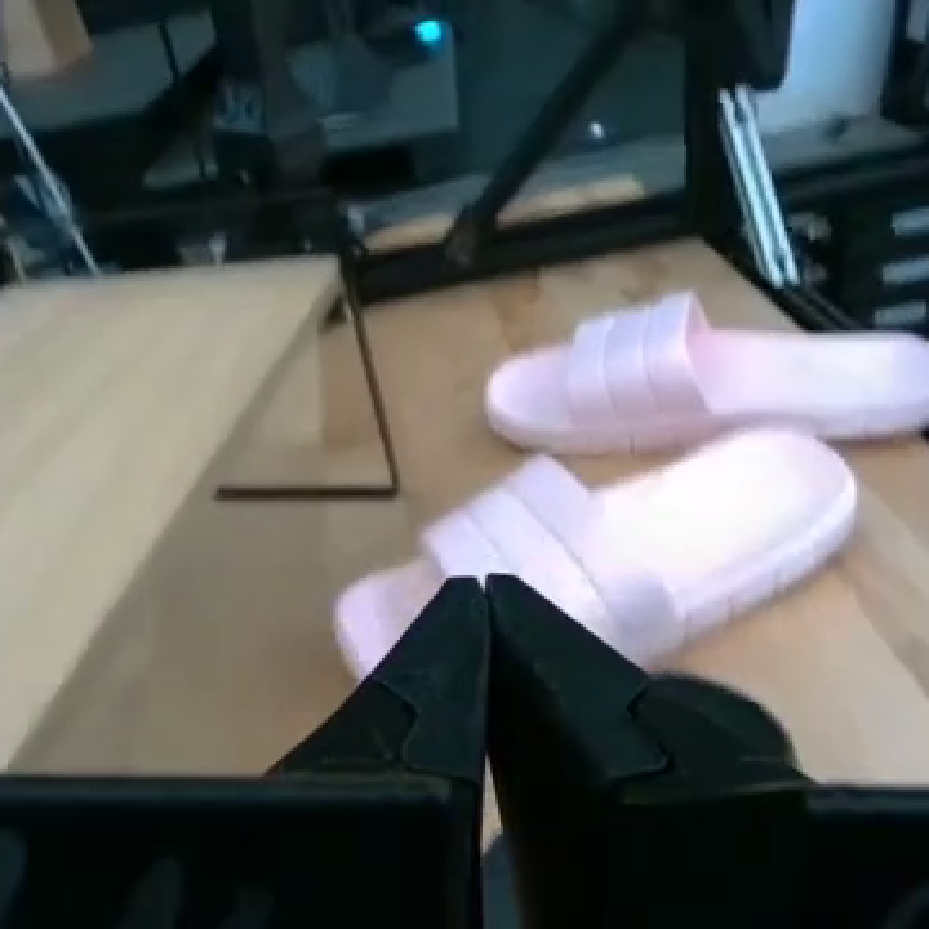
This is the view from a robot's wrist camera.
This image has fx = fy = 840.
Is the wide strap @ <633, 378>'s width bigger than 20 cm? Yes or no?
no
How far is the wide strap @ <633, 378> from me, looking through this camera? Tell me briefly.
The camera is 46.2 cm from the wide strap @ <633, 378>.
